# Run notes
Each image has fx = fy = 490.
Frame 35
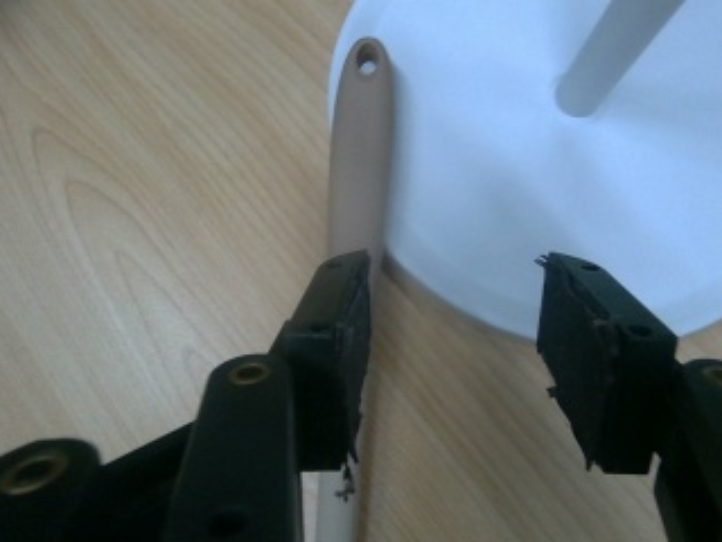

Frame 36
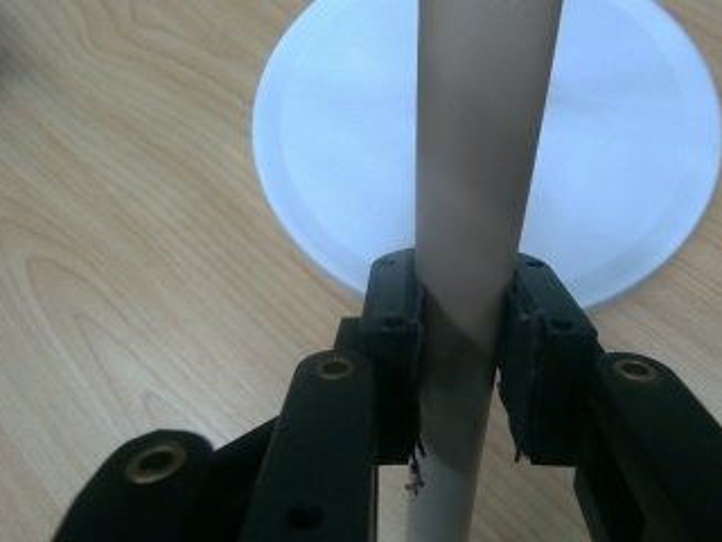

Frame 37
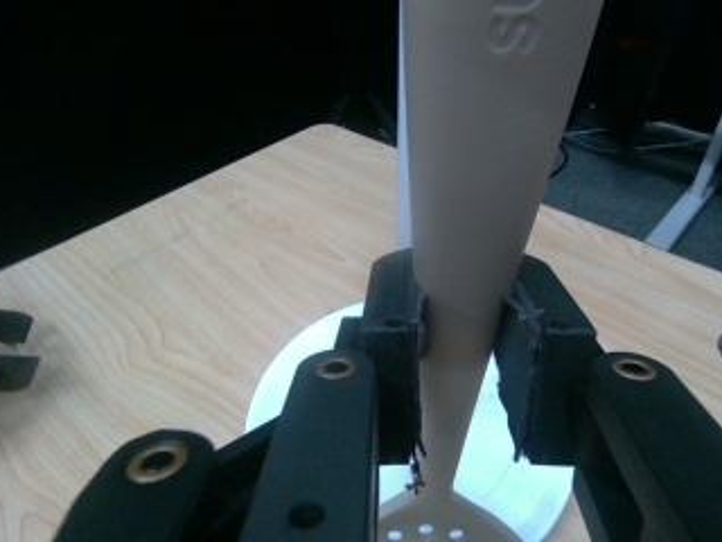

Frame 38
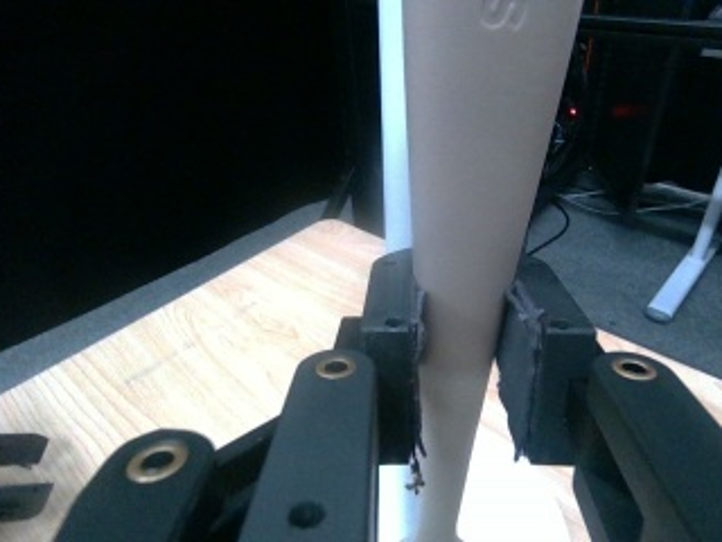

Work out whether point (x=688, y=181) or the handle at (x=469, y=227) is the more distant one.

Point (x=688, y=181)

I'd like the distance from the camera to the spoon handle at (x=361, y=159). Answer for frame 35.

177 mm

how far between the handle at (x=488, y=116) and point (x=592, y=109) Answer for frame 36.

173 mm

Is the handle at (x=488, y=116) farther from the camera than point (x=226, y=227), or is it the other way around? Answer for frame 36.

Point (x=226, y=227)

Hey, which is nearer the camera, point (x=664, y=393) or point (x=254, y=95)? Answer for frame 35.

Point (x=664, y=393)

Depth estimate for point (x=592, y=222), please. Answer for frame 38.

1716 mm

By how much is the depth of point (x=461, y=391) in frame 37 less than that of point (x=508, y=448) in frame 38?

262 mm

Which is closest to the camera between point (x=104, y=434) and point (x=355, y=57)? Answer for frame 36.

Point (x=104, y=434)

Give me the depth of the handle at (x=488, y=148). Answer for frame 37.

66 mm

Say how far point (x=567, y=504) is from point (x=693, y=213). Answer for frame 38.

1779 mm

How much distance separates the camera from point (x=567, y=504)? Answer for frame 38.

332 mm

